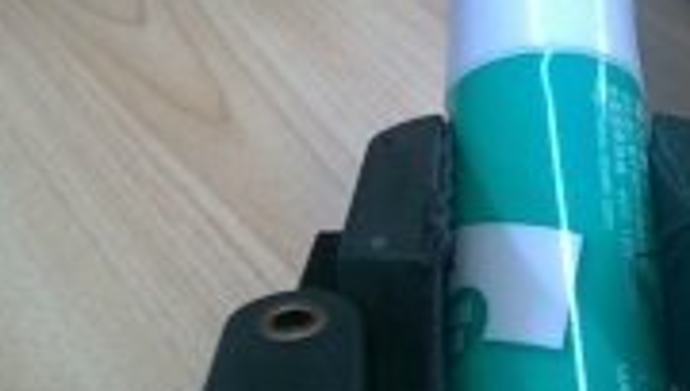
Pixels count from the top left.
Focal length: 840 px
What's the z-distance of the green glue stick seen at <546, 254> from the camera (inches)? Digits only.
3.2
Out of the point at <546, 139> and the point at <113, 358>, which is closer in?
point at <546, 139>
which is nearer, the point at <13, 346> or the point at <615, 47>
point at <615, 47>
Please compute the straight-line distance between the point at <113, 358> and the green glue stick seen at <546, 254>. Answer in inches. Digits only.
4.0
Give me the depth of the point at <488, 82>. Answer in inches. Digits only.
3.7
Along the viewing direction, how far away is the point at <550, 9> (inches)? Digits only.
3.7
